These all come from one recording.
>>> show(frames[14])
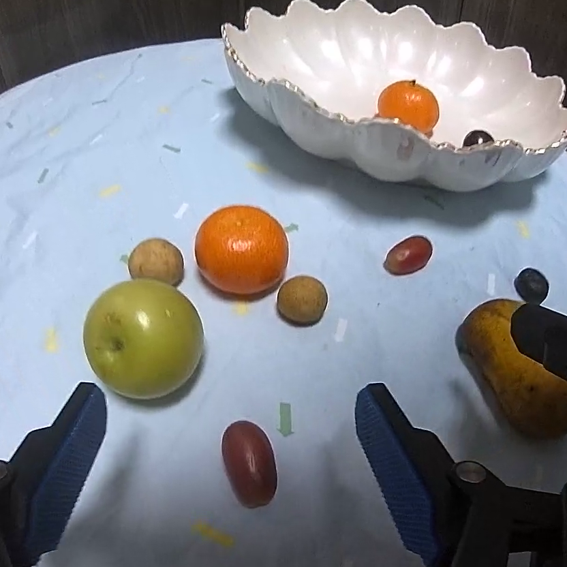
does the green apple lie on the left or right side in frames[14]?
left
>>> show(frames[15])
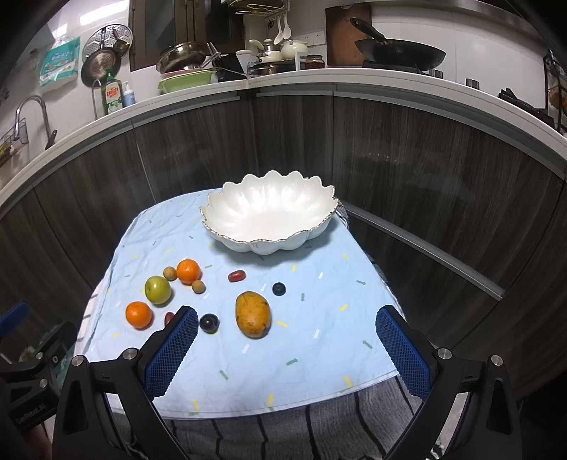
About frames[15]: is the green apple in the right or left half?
left
